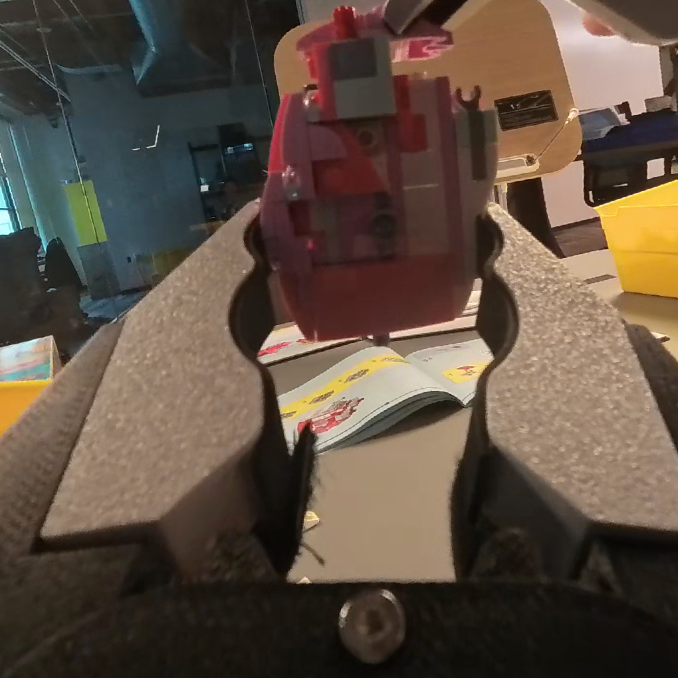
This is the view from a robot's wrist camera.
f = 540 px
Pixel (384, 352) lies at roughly 19.1 in from the camera.
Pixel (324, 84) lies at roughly 4.2 in from the camera.
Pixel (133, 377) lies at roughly 3.4 in from the camera.
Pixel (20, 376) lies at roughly 19.4 in from the camera.
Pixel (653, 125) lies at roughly 83.7 in from the camera.
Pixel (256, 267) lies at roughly 4.2 in from the camera.
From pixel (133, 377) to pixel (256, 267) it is 1.3 in.
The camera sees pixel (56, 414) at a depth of 3.2 in.
